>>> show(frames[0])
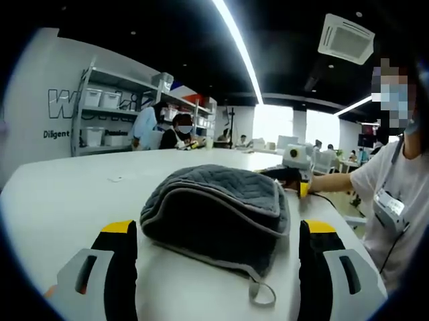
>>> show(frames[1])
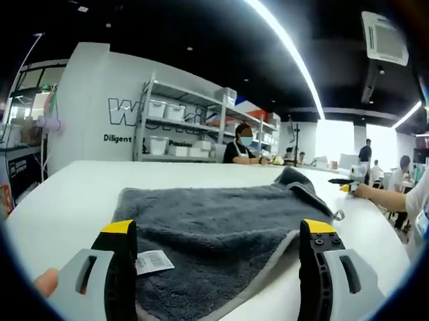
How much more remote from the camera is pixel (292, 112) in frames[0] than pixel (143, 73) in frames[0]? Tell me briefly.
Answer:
Pixel (292, 112) in frames[0] is farther by 278cm.
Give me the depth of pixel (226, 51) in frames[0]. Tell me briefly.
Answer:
Roughly 246cm.
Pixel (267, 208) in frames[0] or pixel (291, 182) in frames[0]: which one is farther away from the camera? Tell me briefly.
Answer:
Pixel (291, 182) in frames[0], I'd say.
